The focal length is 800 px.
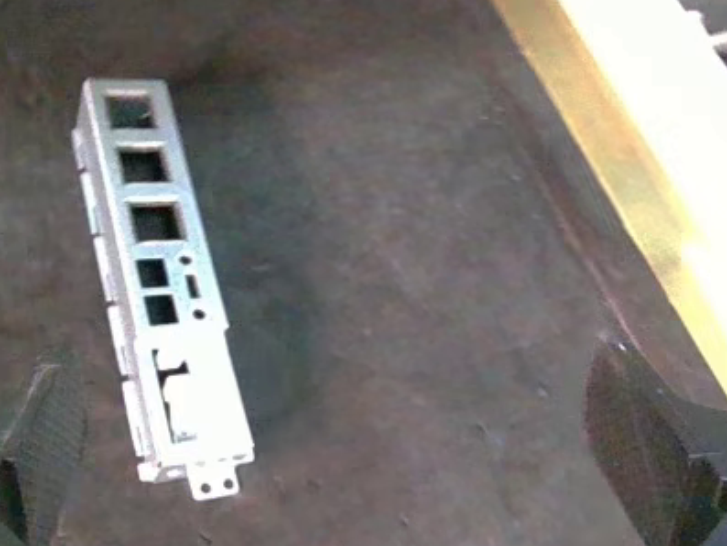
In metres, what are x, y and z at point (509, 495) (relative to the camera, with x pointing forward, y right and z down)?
(0.274, 0.049, 0.076)

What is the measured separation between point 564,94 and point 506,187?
0.208ft

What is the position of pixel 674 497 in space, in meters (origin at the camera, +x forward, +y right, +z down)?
(0.127, 0.048, 0.035)

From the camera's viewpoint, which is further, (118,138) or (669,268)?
(669,268)

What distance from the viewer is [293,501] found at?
0.791ft

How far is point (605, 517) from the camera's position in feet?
0.93

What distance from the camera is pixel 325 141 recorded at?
310 mm

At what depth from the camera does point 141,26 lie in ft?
0.97

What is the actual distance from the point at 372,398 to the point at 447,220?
0.281 ft

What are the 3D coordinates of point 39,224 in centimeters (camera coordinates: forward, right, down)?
(24.3, -10.2, -1.5)

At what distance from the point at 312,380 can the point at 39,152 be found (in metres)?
0.12

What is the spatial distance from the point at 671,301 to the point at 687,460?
23.6 centimetres

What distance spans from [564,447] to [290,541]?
11.2 centimetres

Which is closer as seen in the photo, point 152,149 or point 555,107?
point 152,149

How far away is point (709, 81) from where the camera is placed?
1.641ft

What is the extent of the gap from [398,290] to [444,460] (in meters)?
0.06

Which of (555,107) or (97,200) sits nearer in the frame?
(97,200)

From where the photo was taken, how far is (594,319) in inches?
12.86

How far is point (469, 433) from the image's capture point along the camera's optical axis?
0.28 m

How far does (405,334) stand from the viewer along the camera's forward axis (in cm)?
28.6

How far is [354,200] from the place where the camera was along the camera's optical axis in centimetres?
30.3
